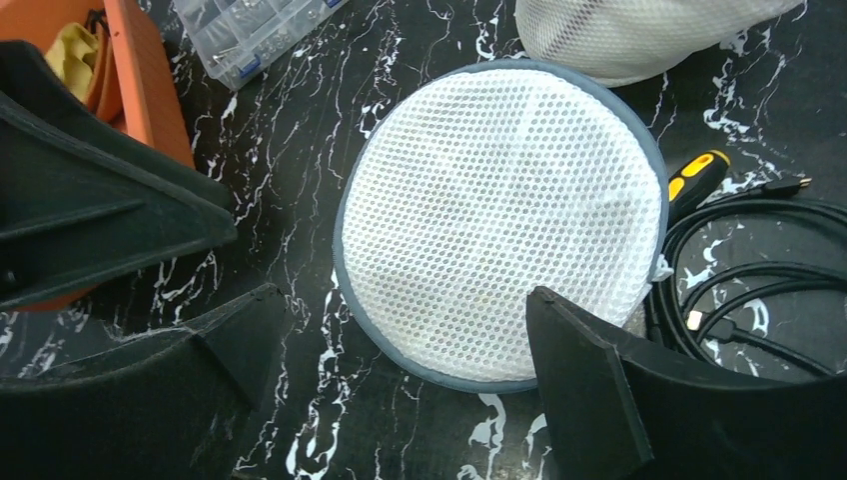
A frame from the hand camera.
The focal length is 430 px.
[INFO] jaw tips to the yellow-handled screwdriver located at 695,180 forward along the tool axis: 5 inches.
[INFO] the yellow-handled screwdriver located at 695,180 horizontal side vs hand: Right.
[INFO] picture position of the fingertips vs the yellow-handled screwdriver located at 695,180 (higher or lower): Lower.
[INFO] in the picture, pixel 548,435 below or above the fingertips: Below.
